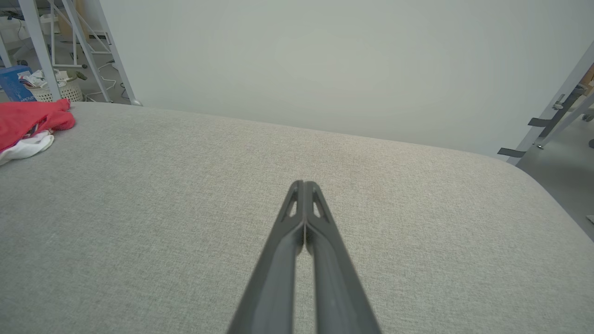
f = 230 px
[request] Of the two, the spot at (x=292, y=47) and the spot at (x=390, y=293), which is closest to the camera?
a: the spot at (x=292, y=47)
b: the spot at (x=390, y=293)
[reply] b
[request] Checking: how far is the spot at (x=145, y=215) from my camera right now?
a: 80.4 centimetres
b: 37.5 centimetres
c: 25.6 centimetres
d: 54.9 centimetres
[reply] c
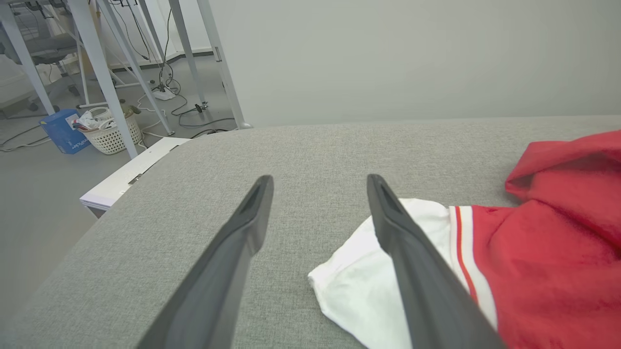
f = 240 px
[request] Of the two, the spot at (x=400, y=130) and the spot at (x=349, y=82), which is closest to the camera?
a: the spot at (x=400, y=130)
b: the spot at (x=349, y=82)
[reply] a
[request] Checking: how far is the spot at (x=280, y=103) from my camera right now?
a: 64.5 centimetres
b: 35.5 centimetres
c: 117.4 centimetres
d: 19.5 centimetres
[reply] a
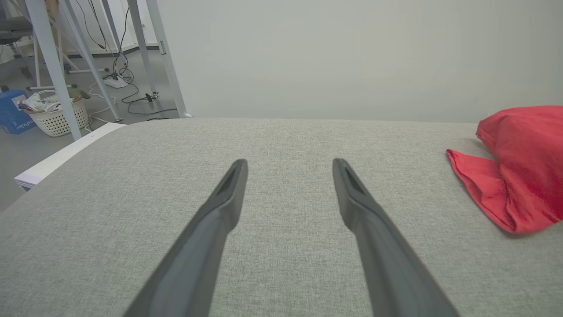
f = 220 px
[request] Of the two, the spot at (x=283, y=307) and the spot at (x=312, y=38), which is closest to the camera?
a: the spot at (x=312, y=38)
b: the spot at (x=283, y=307)
[reply] b
[request] Checking: how far is the spot at (x=58, y=305) from my camera right now?
a: 7.5 centimetres
b: 15.0 centimetres
[reply] b
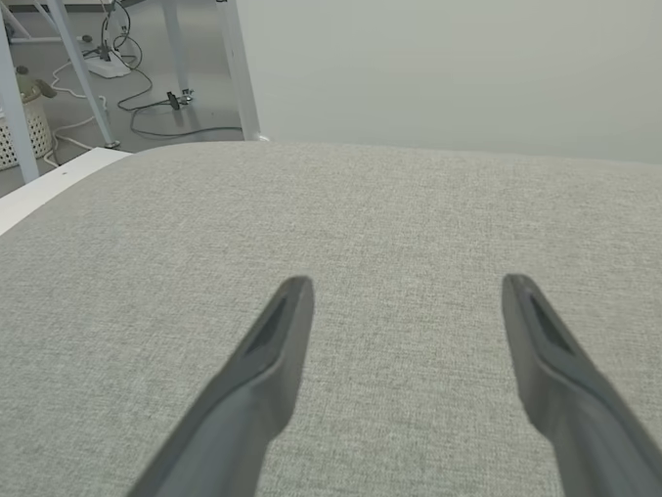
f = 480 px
[request] Of the two, the spot at (x=550, y=358) and the spot at (x=650, y=338), which is closest to the camera?
a: the spot at (x=550, y=358)
b: the spot at (x=650, y=338)
[reply] a
[request] Checking: how far is the spot at (x=320, y=128) from my camera right now?
a: 67.9 centimetres
b: 105.8 centimetres
[reply] a
